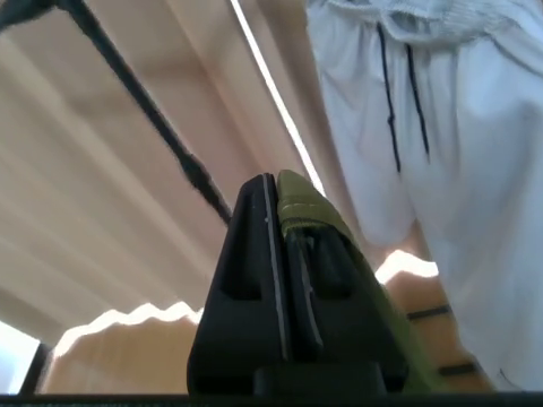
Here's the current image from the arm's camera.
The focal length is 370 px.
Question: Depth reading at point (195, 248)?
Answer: approximately 1.111 meters

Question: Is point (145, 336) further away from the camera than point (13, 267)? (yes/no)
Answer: yes

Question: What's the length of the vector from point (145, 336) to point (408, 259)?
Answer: approximately 1.025 meters

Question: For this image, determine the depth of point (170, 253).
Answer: approximately 1.137 meters

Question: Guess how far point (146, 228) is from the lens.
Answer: approximately 1.042 meters

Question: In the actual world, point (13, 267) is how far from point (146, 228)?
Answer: approximately 0.560 meters

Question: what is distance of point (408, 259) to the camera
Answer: approximately 1.184 meters

